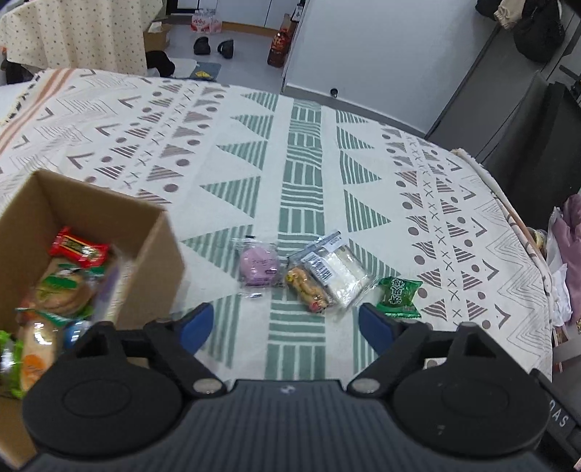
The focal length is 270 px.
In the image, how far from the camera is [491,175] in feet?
1.68

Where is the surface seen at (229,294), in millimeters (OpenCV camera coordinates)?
(-52, 48, 240)

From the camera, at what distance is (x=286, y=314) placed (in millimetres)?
242

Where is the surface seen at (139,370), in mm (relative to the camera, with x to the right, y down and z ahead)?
(-39, 35, 58)

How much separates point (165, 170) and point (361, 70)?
1282 mm

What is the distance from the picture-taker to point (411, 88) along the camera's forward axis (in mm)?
1176

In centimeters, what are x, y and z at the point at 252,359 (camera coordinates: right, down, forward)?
(-2.9, 10.0, 21.1)

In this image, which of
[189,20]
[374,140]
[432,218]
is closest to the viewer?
[432,218]

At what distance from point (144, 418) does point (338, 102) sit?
1.51 meters

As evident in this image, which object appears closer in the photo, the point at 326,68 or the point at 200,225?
the point at 200,225

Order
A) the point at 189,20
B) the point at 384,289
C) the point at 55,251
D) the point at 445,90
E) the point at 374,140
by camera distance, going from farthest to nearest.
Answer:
the point at 189,20 → the point at 445,90 → the point at 374,140 → the point at 384,289 → the point at 55,251

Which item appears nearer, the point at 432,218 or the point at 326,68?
the point at 432,218

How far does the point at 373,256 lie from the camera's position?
30.4cm

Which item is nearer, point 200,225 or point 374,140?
point 200,225

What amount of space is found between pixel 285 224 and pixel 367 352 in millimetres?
163

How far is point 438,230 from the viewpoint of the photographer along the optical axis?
14.25 inches

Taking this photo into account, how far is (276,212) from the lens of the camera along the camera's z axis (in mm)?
309

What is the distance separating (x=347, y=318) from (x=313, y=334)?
0.04 meters

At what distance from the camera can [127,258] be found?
0.693 ft

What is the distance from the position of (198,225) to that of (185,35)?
89.30 inches

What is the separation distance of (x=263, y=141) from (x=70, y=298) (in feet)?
1.05

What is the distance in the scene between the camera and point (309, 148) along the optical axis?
387 mm

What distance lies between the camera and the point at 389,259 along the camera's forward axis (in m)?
0.31
